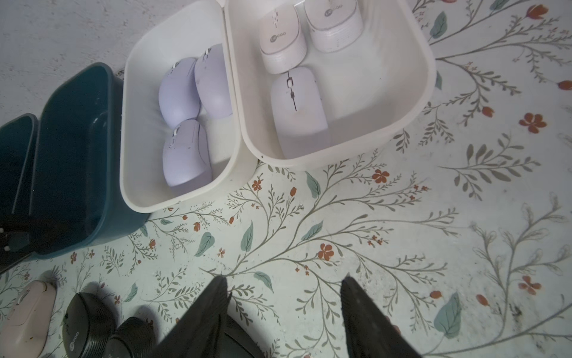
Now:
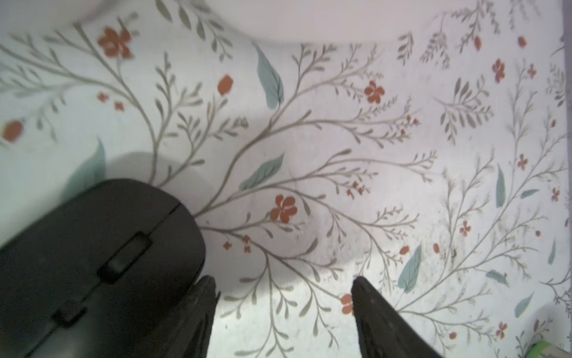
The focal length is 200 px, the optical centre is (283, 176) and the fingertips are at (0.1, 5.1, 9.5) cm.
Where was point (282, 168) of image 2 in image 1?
[322, 228]
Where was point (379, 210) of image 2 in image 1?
[399, 257]
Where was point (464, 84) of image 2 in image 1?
[478, 148]
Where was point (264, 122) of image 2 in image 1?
[311, 205]
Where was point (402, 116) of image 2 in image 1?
[409, 187]
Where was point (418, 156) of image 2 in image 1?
[434, 214]
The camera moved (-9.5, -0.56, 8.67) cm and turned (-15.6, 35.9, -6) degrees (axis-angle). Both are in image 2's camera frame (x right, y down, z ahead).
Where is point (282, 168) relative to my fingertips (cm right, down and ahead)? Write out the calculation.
Match in image 1: (322, 228)
Lens distortion: small
Corrected for the turn = (322, 228) rotated by (15.6, -35.9, 6) degrees = (187, 170)
Disparity in x = 187 - 282 = -95 px
Pixels from centre = 187 - 283 = -96 px
Depth = (focal length · move right - pixels from centre · move ahead) / disparity = (200 · (-9.5) - (-96) · 8.67) / (-95) = (-1900 - (-832.32)) / (-95) = -1067.68 / (-95) = 11.2 cm
Right of the camera = (x - centre x) · depth / focal length = (282 - 283) · 11.2 / 200 = -0.1 cm
Down from the camera = (y - centre y) · depth / focal length = (168 - 176) · 11.2 / 200 = -0.4 cm
From the fingertips = (right, down, depth) - fingertips = (-0.1, -0.4, 11.2) - (0.1, 5.1, 9.5) = (-0.2, -5.5, 1.7) cm
Between the fingers? no
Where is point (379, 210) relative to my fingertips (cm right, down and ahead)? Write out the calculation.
Match in image 1: (399, 257)
Lens distortion: small
Corrected for the turn = (399, 257) rotated by (15.6, -35.9, 6) degrees = (255, 195)
Disparity in x = 255 - 379 = -124 px
Pixels from centre = 255 - 283 = -28 px
Depth = (focal length · move right - pixels from centre · move ahead) / disparity = (200 · (-9.5) - (-28) · 8.67) / (-124) = (-1900 - (-242.76)) / (-124) = -1657.24 / (-124) = 13.4 cm
Right of the camera = (x - centre x) · depth / focal length = (379 - 283) · 13.4 / 200 = 6.4 cm
Down from the camera = (y - centre y) · depth / focal length = (210 - 176) · 13.4 / 200 = 2.3 cm
From the fingertips = (right, down, depth) - fingertips = (6.4, 2.3, 13.4) - (0.1, 5.1, 9.5) = (6.3, -2.8, 3.9) cm
Between the fingers? no
